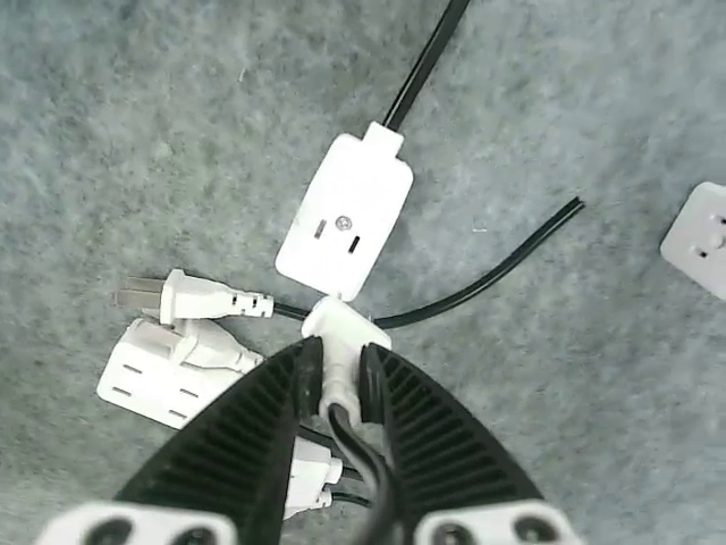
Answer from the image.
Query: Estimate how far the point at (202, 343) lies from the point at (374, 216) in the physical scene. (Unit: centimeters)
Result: 7.9 centimeters
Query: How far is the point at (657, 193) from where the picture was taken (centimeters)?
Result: 18.2 centimeters
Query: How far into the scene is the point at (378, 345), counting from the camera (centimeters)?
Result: 13.3 centimeters
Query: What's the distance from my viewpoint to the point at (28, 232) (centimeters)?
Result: 18.2 centimeters
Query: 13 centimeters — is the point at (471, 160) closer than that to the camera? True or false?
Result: false
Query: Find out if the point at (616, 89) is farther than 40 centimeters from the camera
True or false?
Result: false
